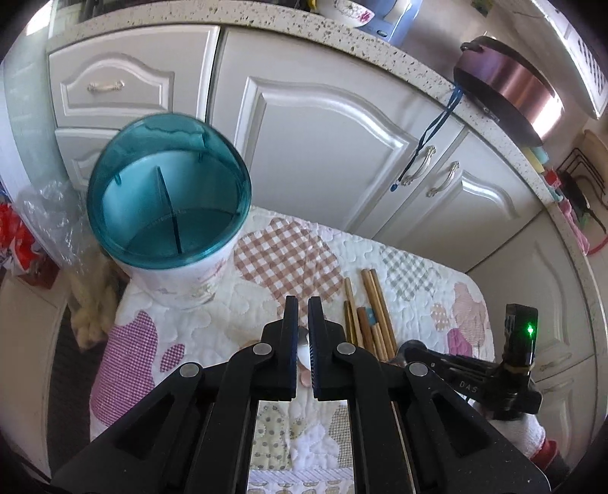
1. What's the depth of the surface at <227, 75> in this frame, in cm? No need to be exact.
29
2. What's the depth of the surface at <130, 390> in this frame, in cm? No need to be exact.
14
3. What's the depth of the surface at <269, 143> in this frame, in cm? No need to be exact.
40
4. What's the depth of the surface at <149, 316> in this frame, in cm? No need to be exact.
19
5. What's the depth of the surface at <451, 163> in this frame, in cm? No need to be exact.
38
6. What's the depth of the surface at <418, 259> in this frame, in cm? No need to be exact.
36
